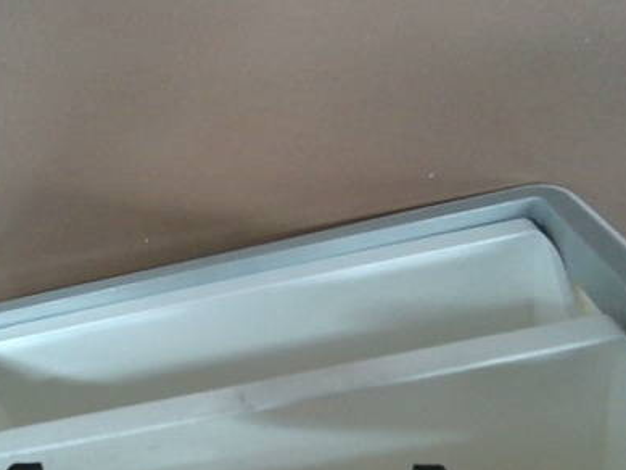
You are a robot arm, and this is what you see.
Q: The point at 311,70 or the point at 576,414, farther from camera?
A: the point at 311,70
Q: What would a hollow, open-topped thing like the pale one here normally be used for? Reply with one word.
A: Storage
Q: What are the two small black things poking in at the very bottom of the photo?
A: They look like the tips of the gripper's fingers.
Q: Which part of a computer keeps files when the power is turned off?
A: The storage drive
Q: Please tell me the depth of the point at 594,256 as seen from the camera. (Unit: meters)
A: 0.221 m
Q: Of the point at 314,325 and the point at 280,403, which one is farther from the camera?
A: the point at 314,325
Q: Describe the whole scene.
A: A plain brown surface fills the upper part of the view. Below it is a pale, hollow, open-topped structure with a grey rim and a rounded corner on the right. Two small dark tips show at the bottom edge.
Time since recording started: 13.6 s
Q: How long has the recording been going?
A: It has been going for 13.6 seconds.
